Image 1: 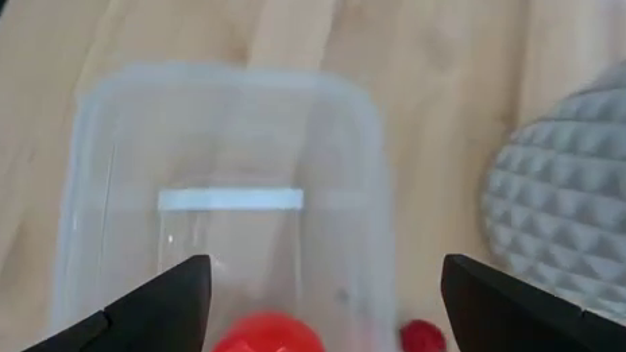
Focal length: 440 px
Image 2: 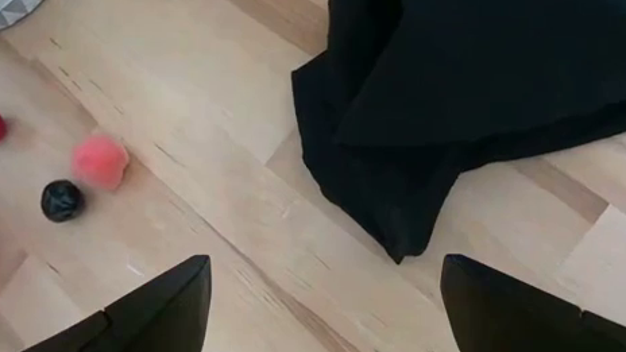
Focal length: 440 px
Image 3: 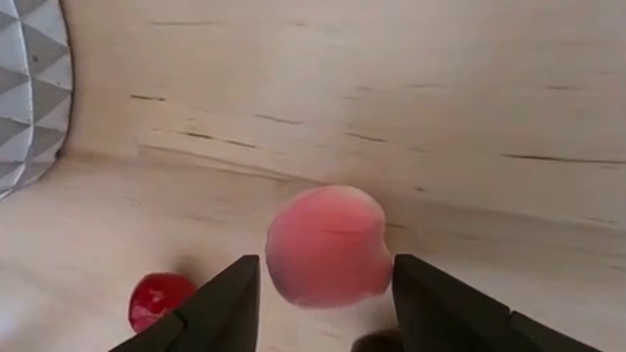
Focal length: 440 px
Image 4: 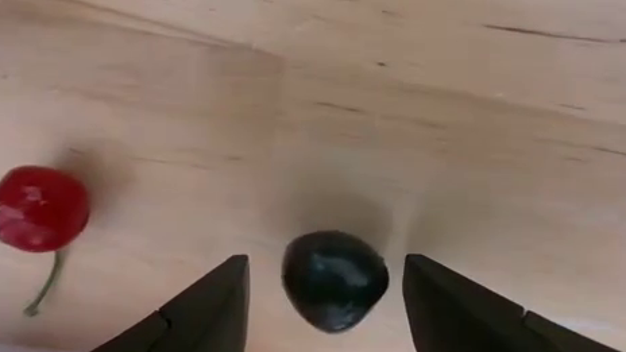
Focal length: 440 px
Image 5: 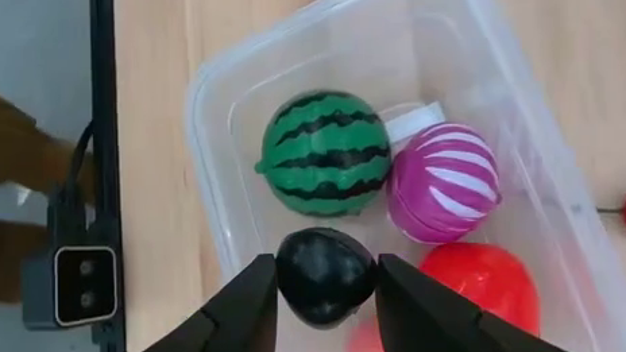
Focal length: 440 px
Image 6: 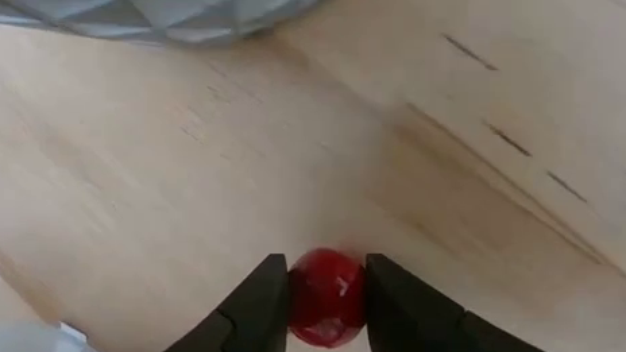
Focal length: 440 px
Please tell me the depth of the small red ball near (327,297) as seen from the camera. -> roughly 100 mm
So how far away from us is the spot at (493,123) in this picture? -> roughly 101 mm
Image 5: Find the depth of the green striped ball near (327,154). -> roughly 186 mm
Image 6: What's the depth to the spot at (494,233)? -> roughly 104 mm
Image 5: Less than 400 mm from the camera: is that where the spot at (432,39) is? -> yes
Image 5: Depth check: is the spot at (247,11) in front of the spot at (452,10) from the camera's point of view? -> no
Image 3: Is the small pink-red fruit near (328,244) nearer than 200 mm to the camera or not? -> yes
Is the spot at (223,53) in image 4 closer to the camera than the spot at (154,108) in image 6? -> yes
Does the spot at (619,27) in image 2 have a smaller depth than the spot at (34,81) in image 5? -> yes
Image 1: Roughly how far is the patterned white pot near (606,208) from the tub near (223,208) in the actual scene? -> roughly 188 mm
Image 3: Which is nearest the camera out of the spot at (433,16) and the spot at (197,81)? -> the spot at (433,16)
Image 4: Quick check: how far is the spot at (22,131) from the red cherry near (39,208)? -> roughly 28 mm
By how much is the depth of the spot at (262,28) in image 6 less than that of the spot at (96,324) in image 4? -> 32 mm
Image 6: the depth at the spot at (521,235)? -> roughly 102 mm
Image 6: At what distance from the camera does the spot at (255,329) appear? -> roughly 66 mm
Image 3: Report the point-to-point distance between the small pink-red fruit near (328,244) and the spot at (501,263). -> roughly 45 mm
